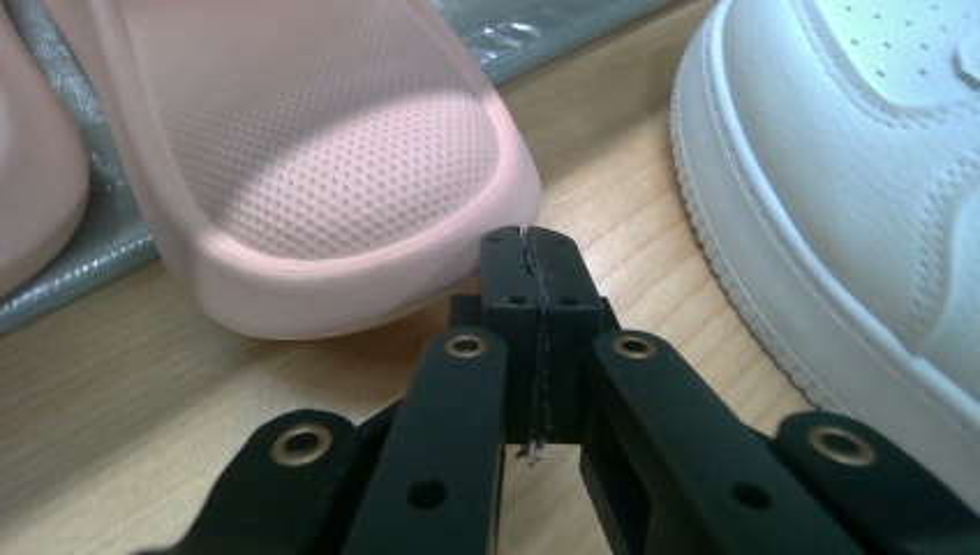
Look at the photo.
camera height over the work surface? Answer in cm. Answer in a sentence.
The camera is 12.3cm above the work surface.
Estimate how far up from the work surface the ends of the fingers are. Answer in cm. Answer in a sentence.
To bring its tips level with the work surface, the hand must descend 3.3cm.
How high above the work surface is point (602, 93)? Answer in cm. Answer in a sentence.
Point (602, 93) is 0.0cm above the work surface.
